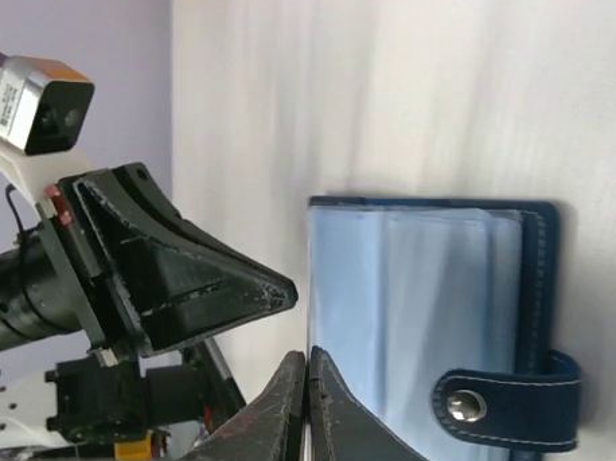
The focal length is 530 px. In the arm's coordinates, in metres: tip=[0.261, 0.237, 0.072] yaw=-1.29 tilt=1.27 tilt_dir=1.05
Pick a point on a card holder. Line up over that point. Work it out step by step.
Card holder: at (521, 409)
Spot straight below the gripper: (467, 343)
Gap right in the image ≈ 0.035 m
Gap up in the image ≈ -0.009 m
Image right, in the arm's axes = (cos(yaw), sin(yaw)) = (cos(-1.29), sin(-1.29)) = (0.277, -0.961)
Image up, in the arm's axes = (-sin(yaw), cos(yaw)) = (0.961, 0.277)
Move = gap right * image right + gap up * image up = 0.035 * (0.277, -0.961) + (-0.009) * (0.961, 0.277) = (0.001, -0.036) m
Target = tip + move = (0.261, 0.237) + (0.001, -0.036) = (0.262, 0.201) m
Distance to move = sqrt(0.001^2 + (-0.036)^2) = 0.036 m
Lined up before moving (within 0.02 m)? 0.036 >= 0.02, so no
